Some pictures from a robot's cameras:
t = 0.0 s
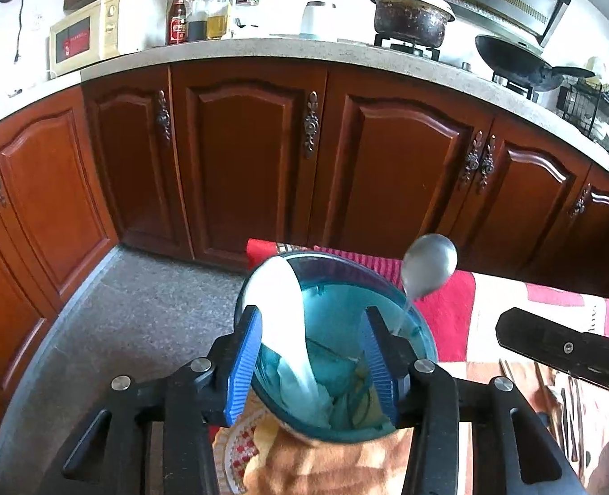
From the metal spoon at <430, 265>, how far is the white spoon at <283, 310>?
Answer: 10.1 centimeters
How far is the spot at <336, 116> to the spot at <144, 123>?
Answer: 54.3 centimeters
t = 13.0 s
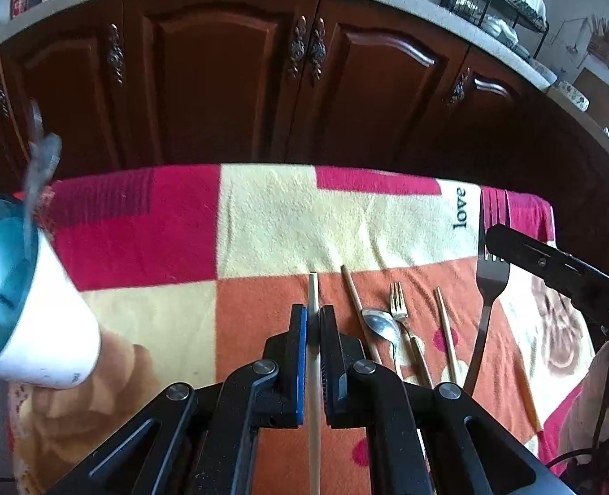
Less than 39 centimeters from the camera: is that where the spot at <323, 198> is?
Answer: yes
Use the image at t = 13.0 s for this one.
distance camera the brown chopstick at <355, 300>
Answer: 25.4 centimeters
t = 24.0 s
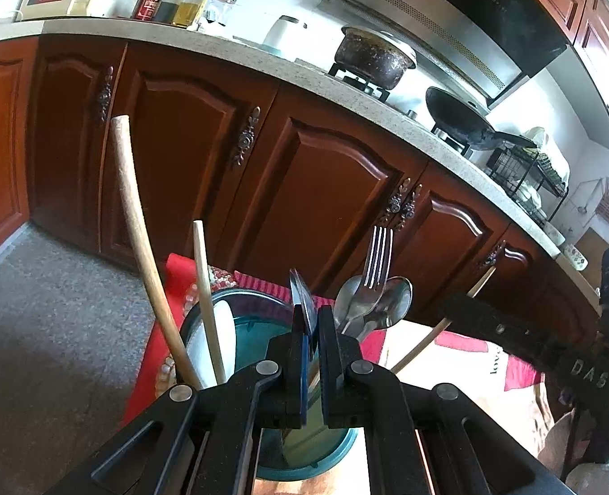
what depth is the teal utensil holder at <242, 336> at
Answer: 18.5 centimeters
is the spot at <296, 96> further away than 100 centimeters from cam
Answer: no
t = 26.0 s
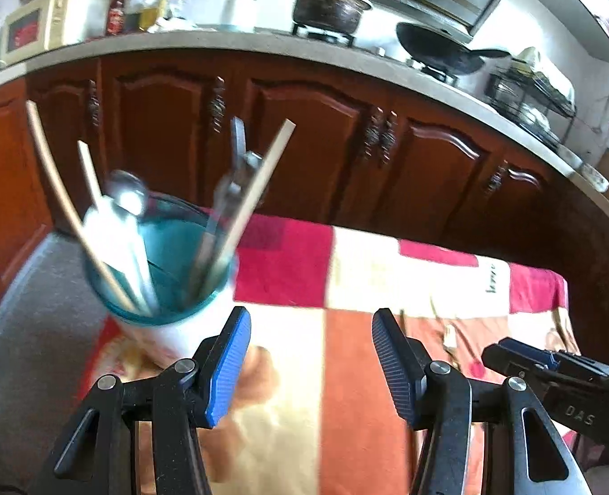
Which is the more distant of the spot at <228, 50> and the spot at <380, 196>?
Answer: the spot at <380, 196>
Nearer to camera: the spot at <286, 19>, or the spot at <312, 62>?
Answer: the spot at <312, 62>
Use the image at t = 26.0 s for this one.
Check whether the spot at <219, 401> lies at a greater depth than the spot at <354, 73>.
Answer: no
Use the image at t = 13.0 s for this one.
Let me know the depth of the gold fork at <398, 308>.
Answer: 25.8 centimeters
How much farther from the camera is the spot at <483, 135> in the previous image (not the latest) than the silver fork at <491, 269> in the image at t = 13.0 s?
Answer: 57.2 centimeters
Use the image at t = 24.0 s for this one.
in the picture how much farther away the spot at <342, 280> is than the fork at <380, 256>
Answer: 65.1 centimeters
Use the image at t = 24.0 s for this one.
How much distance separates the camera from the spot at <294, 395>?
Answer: 7.1 centimeters
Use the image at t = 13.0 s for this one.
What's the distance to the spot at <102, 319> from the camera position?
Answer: 19.7 centimeters
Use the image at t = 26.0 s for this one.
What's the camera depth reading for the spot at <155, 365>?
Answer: 23.4 centimeters
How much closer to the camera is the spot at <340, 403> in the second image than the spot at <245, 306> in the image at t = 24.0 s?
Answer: 11.0 centimeters
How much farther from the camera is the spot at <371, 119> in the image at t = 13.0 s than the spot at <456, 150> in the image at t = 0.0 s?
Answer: 9.3 centimeters
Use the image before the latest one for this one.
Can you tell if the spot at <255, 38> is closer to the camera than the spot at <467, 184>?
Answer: no
